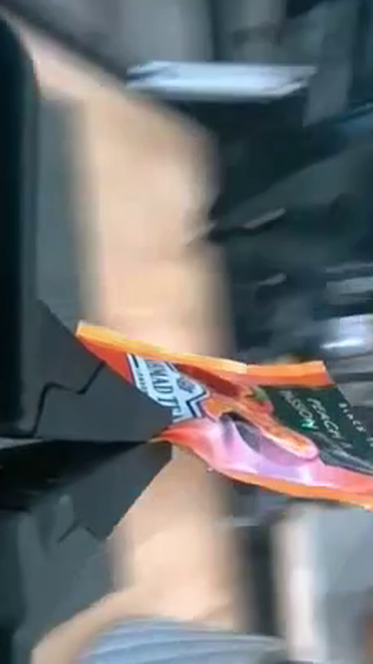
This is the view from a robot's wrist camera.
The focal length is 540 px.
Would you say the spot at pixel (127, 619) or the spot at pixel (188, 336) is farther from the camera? The spot at pixel (188, 336)
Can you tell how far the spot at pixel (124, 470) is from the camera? 8.3 centimeters
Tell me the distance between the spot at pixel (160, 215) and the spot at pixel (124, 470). 40.8 centimeters
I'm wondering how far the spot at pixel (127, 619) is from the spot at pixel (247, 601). 20.6 centimeters
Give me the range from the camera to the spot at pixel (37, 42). 37.7 centimeters
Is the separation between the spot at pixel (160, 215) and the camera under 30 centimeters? No
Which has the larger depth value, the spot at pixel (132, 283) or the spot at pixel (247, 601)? The spot at pixel (247, 601)
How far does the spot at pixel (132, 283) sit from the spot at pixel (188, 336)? 8.6 centimeters
